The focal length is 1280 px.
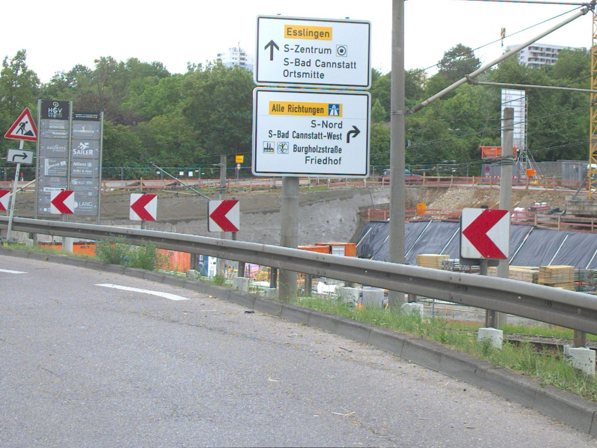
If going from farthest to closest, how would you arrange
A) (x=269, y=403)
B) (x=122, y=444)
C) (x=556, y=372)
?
1. (x=556, y=372)
2. (x=269, y=403)
3. (x=122, y=444)

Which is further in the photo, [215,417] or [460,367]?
[460,367]

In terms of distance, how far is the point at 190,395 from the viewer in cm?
971

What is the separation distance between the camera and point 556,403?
28.3ft

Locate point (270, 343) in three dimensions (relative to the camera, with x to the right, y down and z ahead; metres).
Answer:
(-0.28, 1.21, 13.04)

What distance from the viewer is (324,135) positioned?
1858 cm

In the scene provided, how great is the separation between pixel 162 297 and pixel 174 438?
10.1 m

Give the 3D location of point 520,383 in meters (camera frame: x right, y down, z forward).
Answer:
(1.61, 1.15, 9.29)

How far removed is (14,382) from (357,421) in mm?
3337

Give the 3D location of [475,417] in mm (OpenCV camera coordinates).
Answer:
(1193, 1295, 8632)

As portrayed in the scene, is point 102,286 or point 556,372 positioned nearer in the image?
point 556,372

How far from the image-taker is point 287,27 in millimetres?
18442

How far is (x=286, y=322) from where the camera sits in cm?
1521

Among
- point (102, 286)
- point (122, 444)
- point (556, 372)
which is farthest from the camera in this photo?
point (102, 286)

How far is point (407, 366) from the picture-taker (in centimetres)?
1137

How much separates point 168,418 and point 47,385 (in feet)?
6.16

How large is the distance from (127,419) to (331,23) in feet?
35.7

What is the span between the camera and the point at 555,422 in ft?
27.7

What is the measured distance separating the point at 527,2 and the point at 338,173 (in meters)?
3.92

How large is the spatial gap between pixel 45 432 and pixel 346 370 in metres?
3.43

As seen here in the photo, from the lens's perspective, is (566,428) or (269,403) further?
(269,403)

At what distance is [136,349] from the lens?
12.5m

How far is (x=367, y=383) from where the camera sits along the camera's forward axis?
33.5 feet
